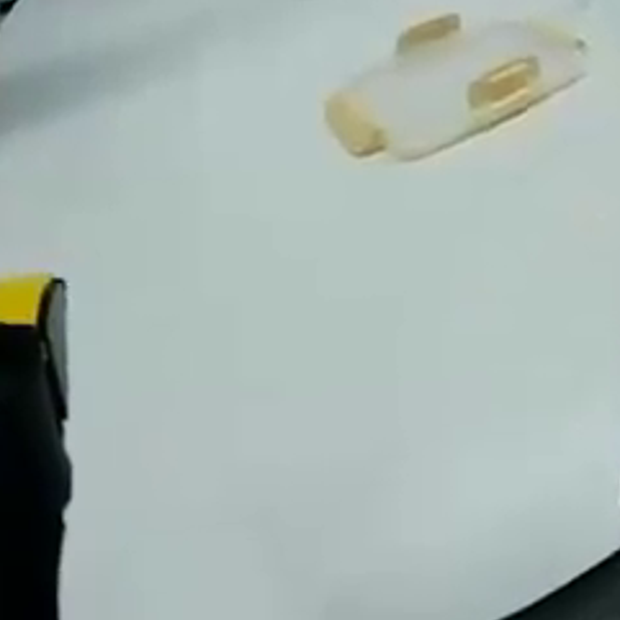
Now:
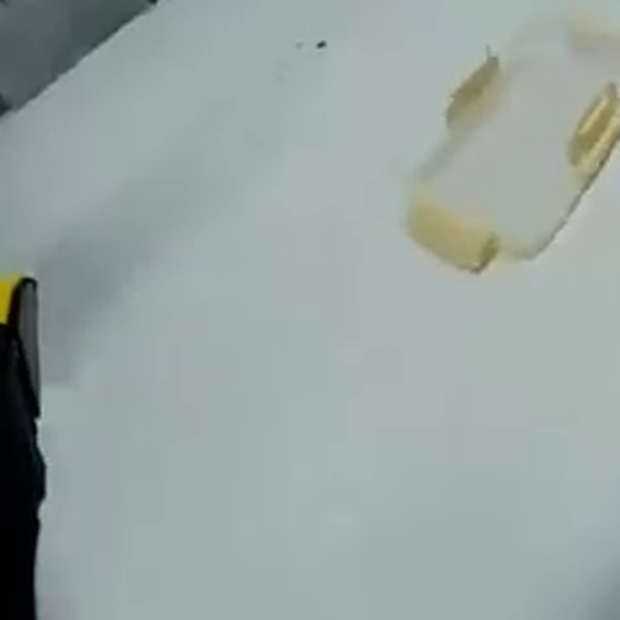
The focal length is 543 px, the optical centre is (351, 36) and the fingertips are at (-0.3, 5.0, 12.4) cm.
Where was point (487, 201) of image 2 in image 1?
[390, 110]
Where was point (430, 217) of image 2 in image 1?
[339, 106]
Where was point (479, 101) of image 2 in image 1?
[431, 44]
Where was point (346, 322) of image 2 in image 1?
[242, 160]
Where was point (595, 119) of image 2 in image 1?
[506, 76]
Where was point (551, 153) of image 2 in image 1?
[458, 89]
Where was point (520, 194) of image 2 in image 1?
[418, 111]
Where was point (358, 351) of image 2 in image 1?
[240, 182]
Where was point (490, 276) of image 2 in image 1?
[369, 164]
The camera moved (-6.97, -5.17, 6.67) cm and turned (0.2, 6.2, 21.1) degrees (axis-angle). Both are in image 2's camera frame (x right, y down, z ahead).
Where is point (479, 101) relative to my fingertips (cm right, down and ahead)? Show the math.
Same point in image 1: (431, 44)
Lens distortion: small
Without the rotation = (431, 44) rotated by (-0.2, -6.2, -21.1) degrees = (371, 27)
Parallax in x = 371 - 479 = -108 px
Pixels from centre = 371 - 351 = 20 px
Depth = (focal length * move right - pixels from centre * move ahead) / parallax = (543 * (-6.97) - 20 * 6.67) / (-108) = (-3784.71 - 133.4) / (-108) = -3918.11 / (-108) = 36.3 cm
Right of the camera ~ 8.7 cm
Down from the camera ~ 4.4 cm
Offset = (right, down, depth) - fingertips = (8.7, 4.4, 36.3) - (-0.3, 5.0, 12.4) = (9.0, -0.6, 23.9) cm
Between the fingers? no
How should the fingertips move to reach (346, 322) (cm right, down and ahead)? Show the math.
Same point in image 1: (242, 160)
Lens distortion: too large to triangulate
Estimated depth ~ 28.1 cm
Right of the camera ~ -0.3 cm
Down from the camera ~ 16.4 cm
Offset = (right, down, depth) - fingertips = (-0.3, 16.4, 28.1) - (-0.3, 5.0, 12.4) = (0.0, 11.4, 15.7) cm
Between the fingers? no
